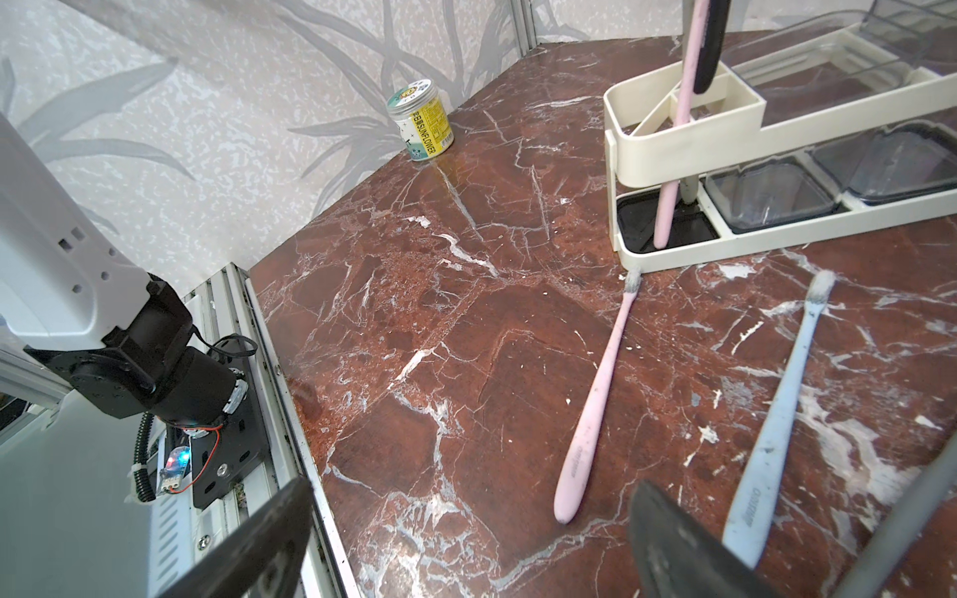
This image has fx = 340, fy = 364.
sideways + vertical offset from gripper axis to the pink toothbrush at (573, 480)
6.3 cm right, then 9.4 cm down.

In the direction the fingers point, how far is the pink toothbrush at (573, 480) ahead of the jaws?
7.5 cm.

